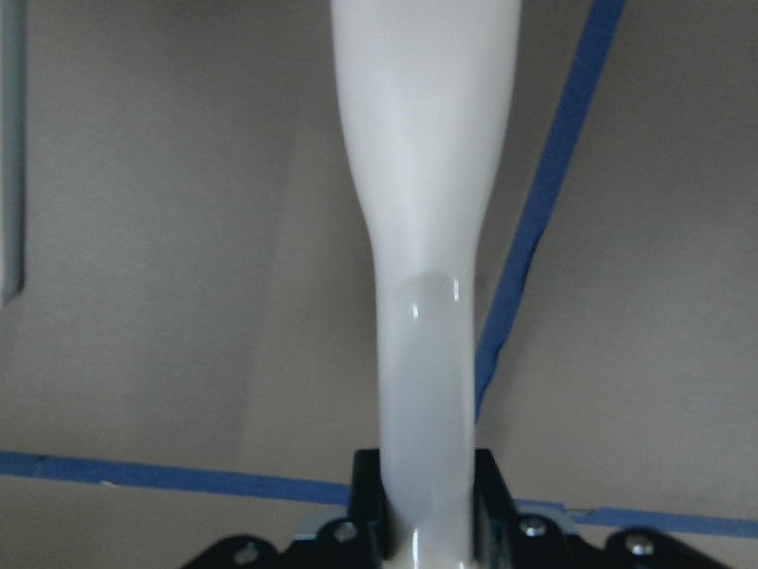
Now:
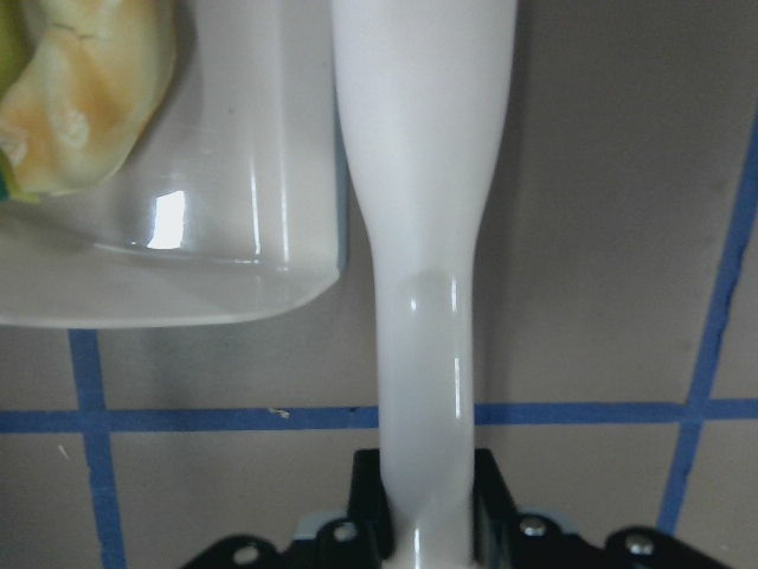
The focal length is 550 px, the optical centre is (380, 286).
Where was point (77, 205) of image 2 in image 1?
out of view
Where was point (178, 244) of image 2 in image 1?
out of view
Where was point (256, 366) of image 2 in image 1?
out of view
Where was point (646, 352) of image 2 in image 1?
[357, 432]
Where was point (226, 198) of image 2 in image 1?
out of view
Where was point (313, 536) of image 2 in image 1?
on the gripper
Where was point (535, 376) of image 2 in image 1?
[230, 441]
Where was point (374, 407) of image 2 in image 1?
[31, 450]
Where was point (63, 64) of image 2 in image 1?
out of view
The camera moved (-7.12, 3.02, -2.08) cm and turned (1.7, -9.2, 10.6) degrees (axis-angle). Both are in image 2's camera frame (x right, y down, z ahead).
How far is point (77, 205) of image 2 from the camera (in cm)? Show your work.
Match in image 1: out of view, so can't triangulate
Estimated depth ≈ 18.1 cm
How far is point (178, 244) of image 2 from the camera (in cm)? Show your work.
Match in image 1: out of view, so can't triangulate
Estimated depth ≈ 18.8 cm
